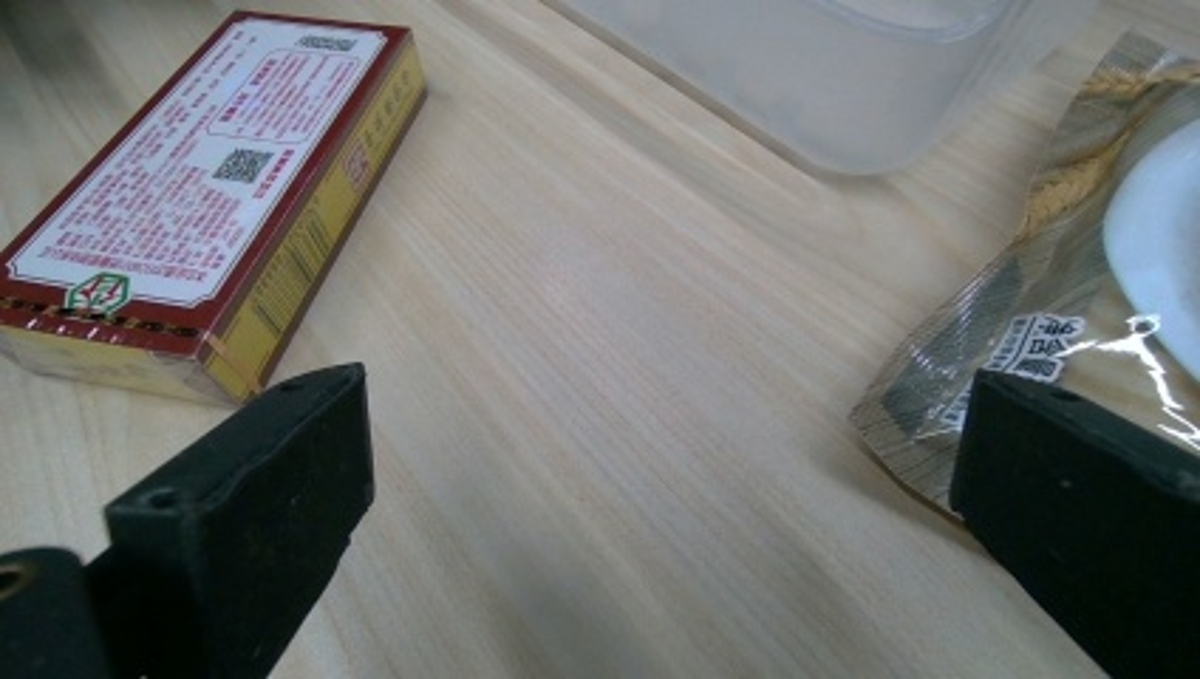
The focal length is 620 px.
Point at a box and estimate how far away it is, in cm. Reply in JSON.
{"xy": [165, 270], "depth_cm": 13.4}
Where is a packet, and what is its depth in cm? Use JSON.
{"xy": [1074, 318], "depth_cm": 12.6}
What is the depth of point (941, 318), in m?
0.14
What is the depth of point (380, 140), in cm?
18.0
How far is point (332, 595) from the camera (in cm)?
12.0
